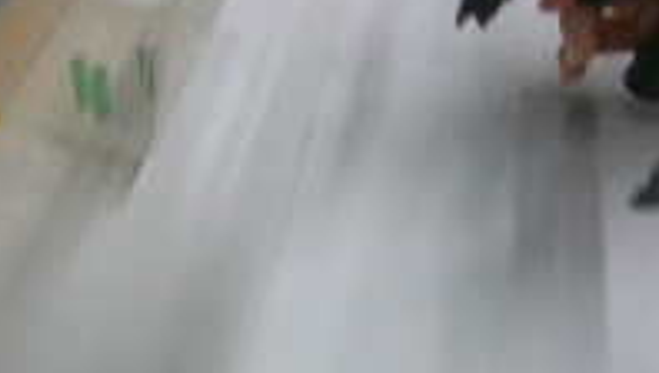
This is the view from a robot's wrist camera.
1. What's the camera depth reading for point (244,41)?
Roughly 35.5 cm from the viewpoint.
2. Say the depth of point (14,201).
It's about 28.1 cm away.
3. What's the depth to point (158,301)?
Maybe 27.3 cm.
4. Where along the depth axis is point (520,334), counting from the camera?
About 29.9 cm from the camera.
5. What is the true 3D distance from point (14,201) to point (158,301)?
Looks like 7.2 cm.
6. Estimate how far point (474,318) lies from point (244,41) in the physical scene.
16.8 cm
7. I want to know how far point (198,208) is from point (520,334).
Straight line: 13.7 cm.
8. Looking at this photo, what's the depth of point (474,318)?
Roughly 29.9 cm from the viewpoint.
